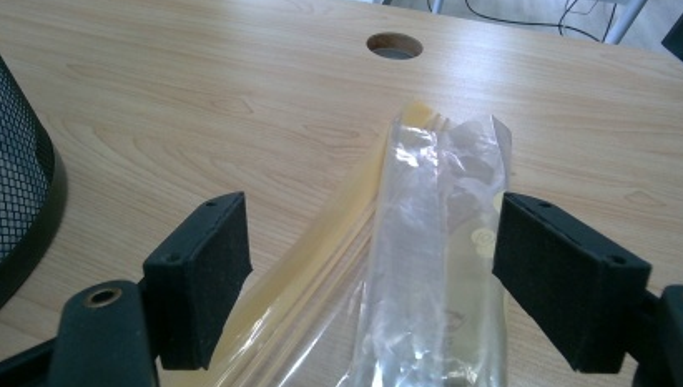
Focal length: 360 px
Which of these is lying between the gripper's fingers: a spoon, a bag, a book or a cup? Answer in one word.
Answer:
Bag
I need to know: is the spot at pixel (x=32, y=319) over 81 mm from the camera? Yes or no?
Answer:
Yes
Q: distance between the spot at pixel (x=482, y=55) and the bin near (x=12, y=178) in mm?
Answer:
327
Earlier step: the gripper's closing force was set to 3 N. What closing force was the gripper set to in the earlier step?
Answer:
3 N
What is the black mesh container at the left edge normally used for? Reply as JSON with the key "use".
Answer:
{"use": "holding rubbish or small items"}
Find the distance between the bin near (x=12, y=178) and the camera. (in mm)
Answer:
149
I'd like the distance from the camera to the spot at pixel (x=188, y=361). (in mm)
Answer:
69
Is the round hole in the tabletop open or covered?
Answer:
Open
